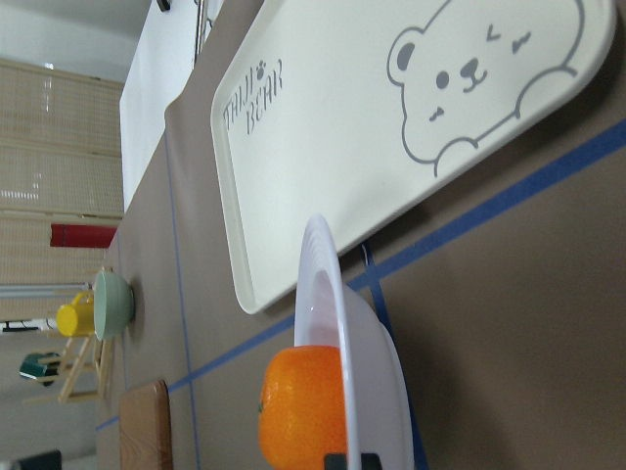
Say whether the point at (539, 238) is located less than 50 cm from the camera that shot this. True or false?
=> true
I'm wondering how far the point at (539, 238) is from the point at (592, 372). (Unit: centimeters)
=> 6.2 cm
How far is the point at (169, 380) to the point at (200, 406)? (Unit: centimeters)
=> 13.2 cm
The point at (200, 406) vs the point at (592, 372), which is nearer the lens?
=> the point at (592, 372)
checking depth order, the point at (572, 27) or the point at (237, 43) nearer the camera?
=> the point at (572, 27)
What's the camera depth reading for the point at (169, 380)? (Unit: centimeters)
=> 68.2 cm
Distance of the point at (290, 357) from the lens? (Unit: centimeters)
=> 22.0 cm
